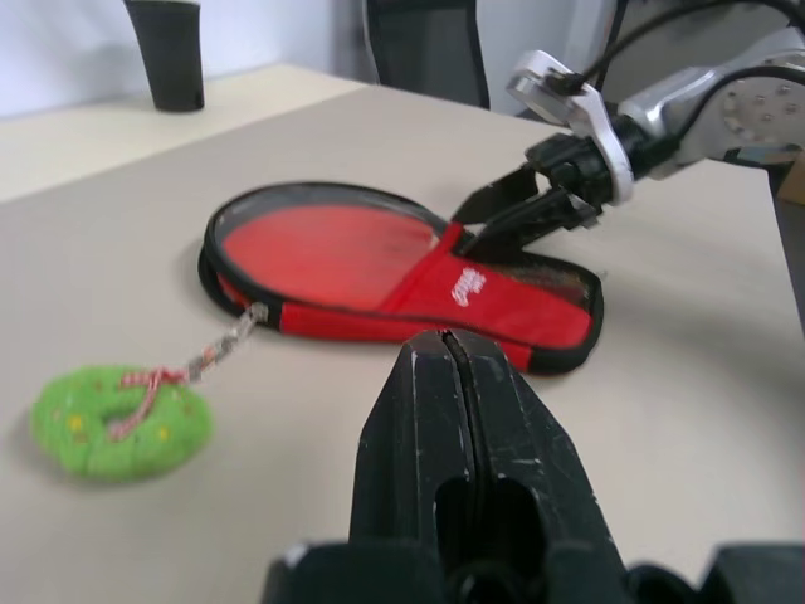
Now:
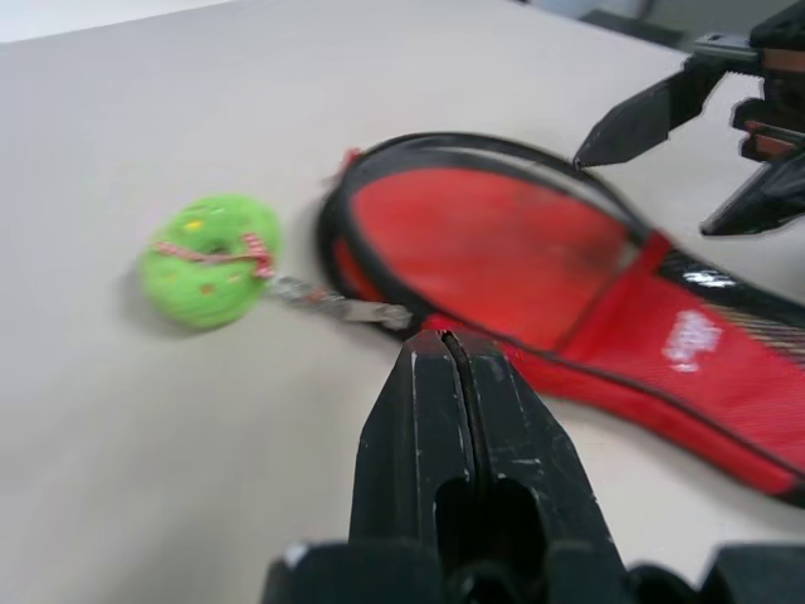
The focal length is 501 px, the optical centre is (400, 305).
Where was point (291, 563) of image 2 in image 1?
on the gripper
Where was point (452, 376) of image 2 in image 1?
on the gripper
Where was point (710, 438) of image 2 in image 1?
hidden
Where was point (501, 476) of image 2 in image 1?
on the gripper
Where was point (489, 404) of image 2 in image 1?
on the gripper
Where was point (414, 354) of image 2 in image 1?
on the gripper
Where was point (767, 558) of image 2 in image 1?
on the gripper
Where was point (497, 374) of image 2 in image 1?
on the gripper
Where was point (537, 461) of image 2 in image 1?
on the gripper
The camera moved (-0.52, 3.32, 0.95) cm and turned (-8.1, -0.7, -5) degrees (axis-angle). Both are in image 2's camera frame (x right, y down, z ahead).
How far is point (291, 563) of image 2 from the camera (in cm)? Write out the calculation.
Same point in image 1: it moves with the camera, so can't triangulate
Depth by eye: about 4.9 cm
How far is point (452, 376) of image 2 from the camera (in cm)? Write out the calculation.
Same point in image 1: it moves with the camera, so can't triangulate
Depth by eye: about 7.4 cm
